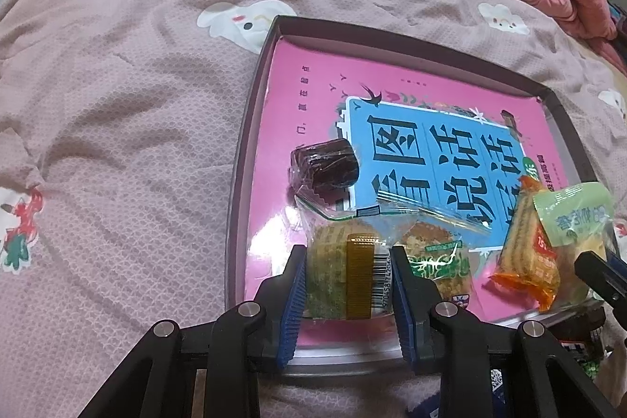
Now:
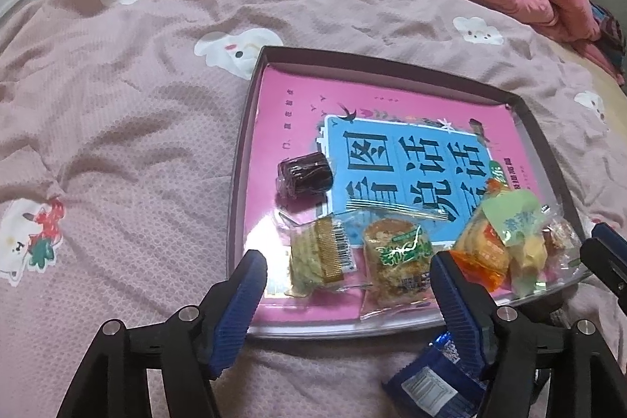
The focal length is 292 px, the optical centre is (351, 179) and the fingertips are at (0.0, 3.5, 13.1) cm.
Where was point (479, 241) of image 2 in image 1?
[529, 256]
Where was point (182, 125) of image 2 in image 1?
[178, 103]
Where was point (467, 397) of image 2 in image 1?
out of view
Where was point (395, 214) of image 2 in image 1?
[430, 217]
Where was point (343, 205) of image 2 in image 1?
[368, 203]
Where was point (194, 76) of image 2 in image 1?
[195, 47]
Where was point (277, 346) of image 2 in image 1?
[288, 380]
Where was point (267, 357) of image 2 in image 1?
[276, 392]
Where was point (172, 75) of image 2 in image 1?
[170, 47]
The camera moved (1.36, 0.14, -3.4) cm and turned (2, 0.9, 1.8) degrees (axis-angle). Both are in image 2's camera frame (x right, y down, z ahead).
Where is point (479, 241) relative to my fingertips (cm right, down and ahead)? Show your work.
In image 1: (529, 256)
Lens distortion: too large to triangulate
Depth ≈ 18.8 cm
Right of the camera ≈ 9.0 cm
Down from the camera ≈ 4.3 cm
From the fingertips = (right, down, depth) - fingertips = (9.0, 4.3, 18.8) - (0.0, 3.5, 13.1) = (9.0, 0.8, 5.7) cm
If I closed now, would that point be between the fingertips? no
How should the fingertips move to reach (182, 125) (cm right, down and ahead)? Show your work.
In image 1: (178, 103)
Lens distortion: large, but it has little effect on this depth
With the camera's turn undone = (178, 103) rotated by (-2, -0.9, -1.8) degrees = (171, 119)
Parallax in x = 171 - 182 = -11 px
Pixels from centre = 171 - 351 = -180 px
Depth = (focal length × move right - pixels from centre × move ahead) / parallax = (292 × 1.36 - (-180) × (-3.4)) / (-11) = (397.12 - 612) / (-11) = -214.88 / (-11) = 19.5 cm
Right of the camera ≈ -13.1 cm
Down from the camera ≈ -4.2 cm
From the fingertips = (right, down, depth) - fingertips = (-13.1, -4.2, 19.5) - (0.0, 3.5, 13.1) = (-13.1, -7.7, 6.4) cm
If I closed now, would that point be between the fingertips? no
